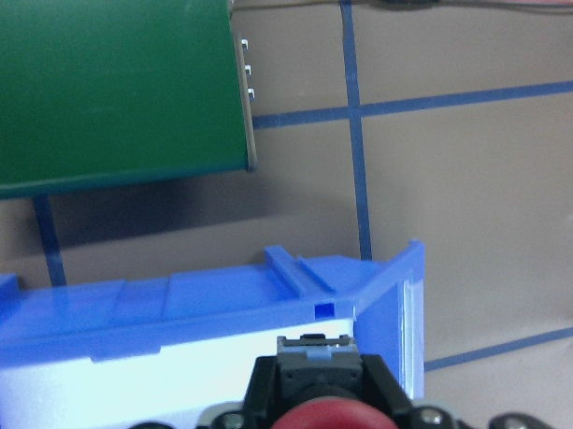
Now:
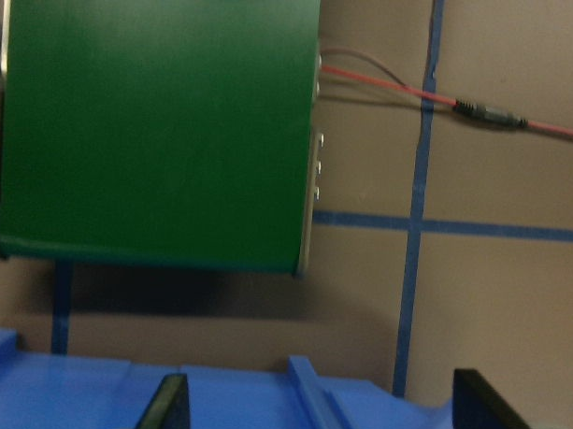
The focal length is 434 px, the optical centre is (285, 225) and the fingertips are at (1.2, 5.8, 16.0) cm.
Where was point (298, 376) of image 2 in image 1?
[273, 257]
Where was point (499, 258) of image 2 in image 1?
[435, 127]
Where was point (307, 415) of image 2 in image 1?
[284, 284]
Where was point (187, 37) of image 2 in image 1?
out of view
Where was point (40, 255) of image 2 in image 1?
[19, 196]
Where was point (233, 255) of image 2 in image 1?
[188, 162]
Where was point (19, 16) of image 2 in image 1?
out of view
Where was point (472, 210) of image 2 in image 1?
[404, 88]
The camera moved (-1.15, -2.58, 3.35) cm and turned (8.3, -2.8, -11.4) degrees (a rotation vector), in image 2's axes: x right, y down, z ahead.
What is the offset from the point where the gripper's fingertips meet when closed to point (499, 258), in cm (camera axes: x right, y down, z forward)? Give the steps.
In image 1: (435, 127)
Lens distortion: small
Corrected for the turn = (435, 127) rotated by (-8.3, 2.8, 11.4) degrees = (467, 223)
Disparity in y = 223 - 258 = -35 px
Pixels from centre = 223 - 225 = -2 px
Depth = (focal length * move down - pixels from centre * move ahead) / disparity = (434 * (-2.58) - (-2) * 3.35) / (-35) = (-1119.72 - (-6.7)) / (-35) = -1113.02 / (-35) = 31.8 cm
Right of the camera = (x - centre x) * depth / focal length = (499 - 285) * 31.8 / 434 = 15.7 cm
Down from the camera = (y - centre y) * depth / focal length = (258 - 225) * 31.8 / 434 = 2.4 cm
From the fingertips = (right, down, depth) - fingertips = (15.7, 2.4, 31.8) - (1.2, 5.8, 16.0) = (14.5, -3.4, 15.8) cm
Between the fingers? no
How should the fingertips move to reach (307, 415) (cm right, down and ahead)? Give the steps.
In image 1: (284, 284)
Lens distortion: small
Corrected for the turn = (284, 284) rotated by (-8.3, 2.8, 11.4) degrees = (287, 350)
Disparity in y = 350 - 415 = -65 px
Pixels from centre = 350 - 225 = 125 px
Depth = (focal length * move down - pixels from centre * move ahead) / disparity = (434 * (-2.58) - 125 * 3.35) / (-65) = (-1119.72 - 418.75) / (-65) = -1538.47 / (-65) = 23.7 cm
Right of the camera = (x - centre x) * depth / focal length = (307 - 285) * 23.7 / 434 = 1.2 cm
Down from the camera = (y - centre y) * depth / focal length = (415 - 225) * 23.7 / 434 = 10.4 cm
From the fingertips = (right, down, depth) - fingertips = (1.2, 10.4, 23.7) - (1.2, 5.8, 16.0) = (0.0, 4.6, 7.7) cm
Between the fingers? no
